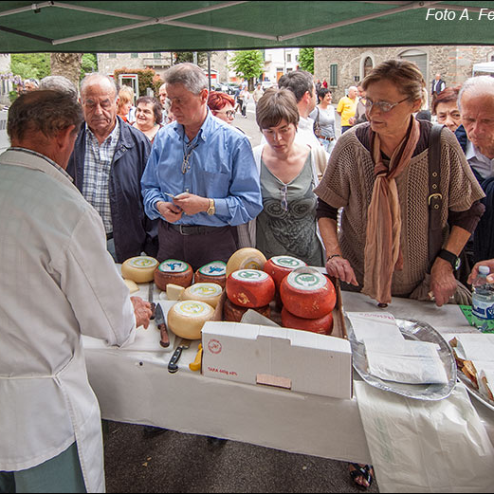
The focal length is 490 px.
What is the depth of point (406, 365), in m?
1.58
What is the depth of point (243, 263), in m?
2.06
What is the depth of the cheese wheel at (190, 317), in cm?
181.2
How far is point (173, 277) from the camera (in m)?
2.25
